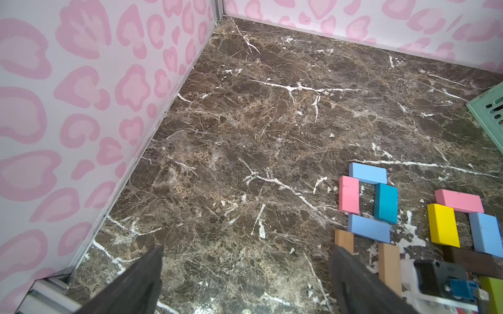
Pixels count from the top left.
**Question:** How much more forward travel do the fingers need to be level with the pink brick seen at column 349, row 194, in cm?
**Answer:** 18.9

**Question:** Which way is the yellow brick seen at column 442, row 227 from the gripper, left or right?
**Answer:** right

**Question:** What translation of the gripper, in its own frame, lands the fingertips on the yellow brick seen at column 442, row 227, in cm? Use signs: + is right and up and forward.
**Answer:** +32.7, -14.1, +14.7

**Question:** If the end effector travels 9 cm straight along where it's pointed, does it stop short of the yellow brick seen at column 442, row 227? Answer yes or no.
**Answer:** Yes.

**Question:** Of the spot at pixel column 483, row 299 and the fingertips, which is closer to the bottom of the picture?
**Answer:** The spot at pixel column 483, row 299.

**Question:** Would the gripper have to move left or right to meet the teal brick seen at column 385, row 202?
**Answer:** right

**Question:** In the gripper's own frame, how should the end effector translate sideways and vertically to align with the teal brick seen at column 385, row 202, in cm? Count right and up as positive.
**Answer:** +24.6, -11.8

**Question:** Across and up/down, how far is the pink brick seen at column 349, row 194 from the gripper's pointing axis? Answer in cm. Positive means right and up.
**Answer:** +18.5, -11.0

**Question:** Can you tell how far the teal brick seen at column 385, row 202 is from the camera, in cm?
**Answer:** 30.7

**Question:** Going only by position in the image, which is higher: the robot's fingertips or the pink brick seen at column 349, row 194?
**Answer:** The pink brick seen at column 349, row 194.

